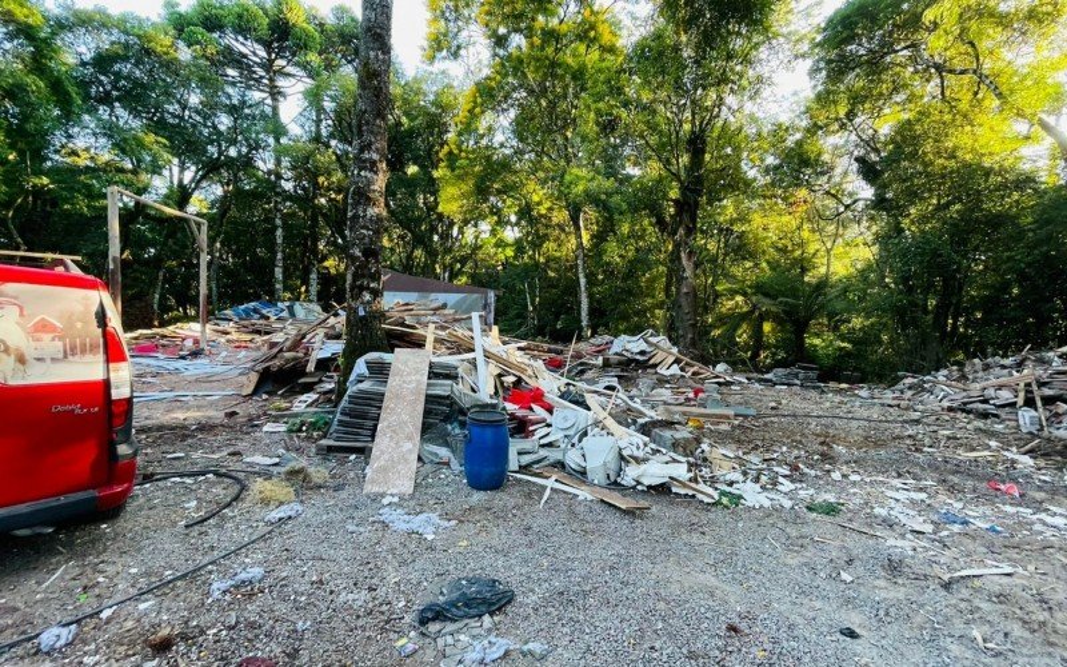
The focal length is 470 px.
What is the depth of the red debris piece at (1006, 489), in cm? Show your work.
Edge pixels: (986, 482), (1021, 493)
Physical size ≈ 34.5 cm
Size in pixels = √((1021 − 986)² + (493 − 482)²) = 37 px
Depth = focal length × physical size / size in pixels = 470 × 34.5 / 37 = 438.2 cm
